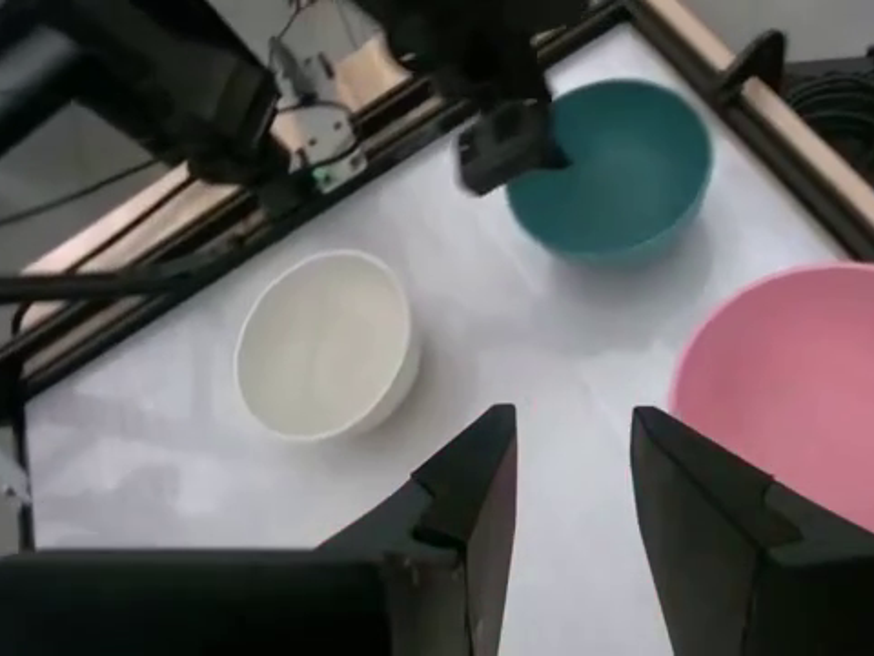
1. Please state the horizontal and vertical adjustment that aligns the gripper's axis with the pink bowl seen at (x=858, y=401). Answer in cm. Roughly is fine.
Right by 17 cm, then down by 9 cm.
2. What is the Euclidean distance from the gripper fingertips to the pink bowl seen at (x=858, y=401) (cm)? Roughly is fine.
27 cm.
